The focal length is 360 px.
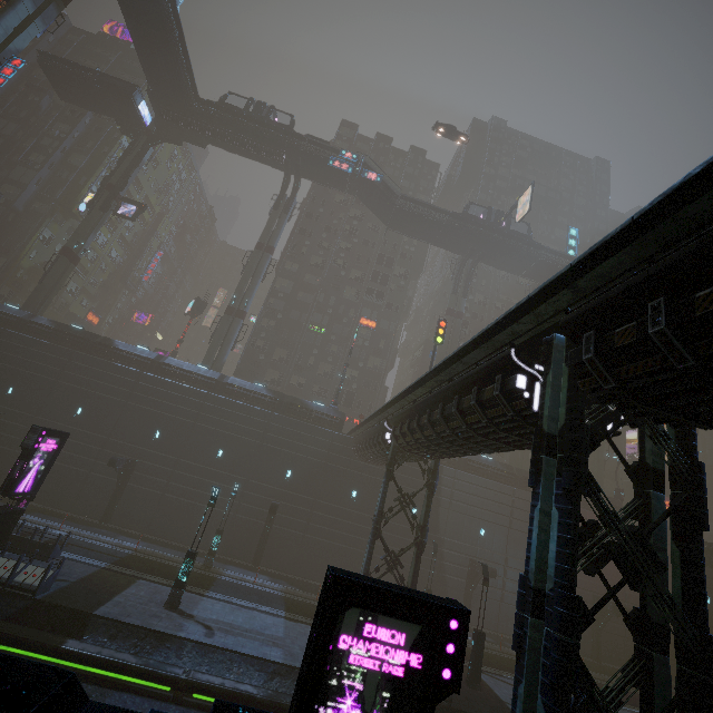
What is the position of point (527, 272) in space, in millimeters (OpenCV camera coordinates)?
(21541, -10595, 44906)

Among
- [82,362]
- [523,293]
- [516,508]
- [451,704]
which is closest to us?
[451,704]

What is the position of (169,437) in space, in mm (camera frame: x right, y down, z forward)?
(-15981, 6917, 30531)

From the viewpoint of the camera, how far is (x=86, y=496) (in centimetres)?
2817

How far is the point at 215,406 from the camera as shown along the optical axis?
31781mm

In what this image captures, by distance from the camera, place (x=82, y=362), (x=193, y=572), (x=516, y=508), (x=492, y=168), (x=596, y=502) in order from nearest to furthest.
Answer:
(x=596, y=502)
(x=193, y=572)
(x=82, y=362)
(x=516, y=508)
(x=492, y=168)

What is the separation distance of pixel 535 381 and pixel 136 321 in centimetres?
8253

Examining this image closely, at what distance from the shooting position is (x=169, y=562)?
76.4ft

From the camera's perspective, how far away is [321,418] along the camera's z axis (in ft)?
111

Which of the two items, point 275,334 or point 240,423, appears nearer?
point 240,423

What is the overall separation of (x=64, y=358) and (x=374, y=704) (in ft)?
121

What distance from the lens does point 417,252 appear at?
5469cm

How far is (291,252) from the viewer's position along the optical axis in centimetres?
4878

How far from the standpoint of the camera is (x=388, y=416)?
21969mm

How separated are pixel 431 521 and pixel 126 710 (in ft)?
99.5

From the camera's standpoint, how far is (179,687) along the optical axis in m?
12.9

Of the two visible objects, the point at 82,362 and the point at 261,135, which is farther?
the point at 261,135

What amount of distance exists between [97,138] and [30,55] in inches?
657

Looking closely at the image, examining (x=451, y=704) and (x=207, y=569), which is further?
(x=207, y=569)

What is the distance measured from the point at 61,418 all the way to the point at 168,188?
57.3 metres

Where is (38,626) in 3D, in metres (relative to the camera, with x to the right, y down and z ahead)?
(-12.27, 10.43, 13.76)

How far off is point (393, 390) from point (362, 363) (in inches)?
989

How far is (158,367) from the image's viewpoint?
32.4 meters
